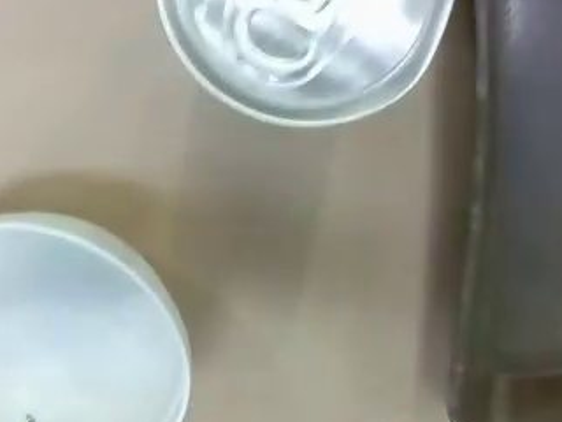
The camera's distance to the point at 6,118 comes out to nine inches.
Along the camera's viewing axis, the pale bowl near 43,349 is ten inches out.
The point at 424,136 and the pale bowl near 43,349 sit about seven inches from each other.
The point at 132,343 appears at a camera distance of ten inches.
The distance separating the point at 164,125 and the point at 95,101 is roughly one inch.
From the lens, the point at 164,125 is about nine inches away.
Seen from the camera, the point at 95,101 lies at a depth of nine inches.
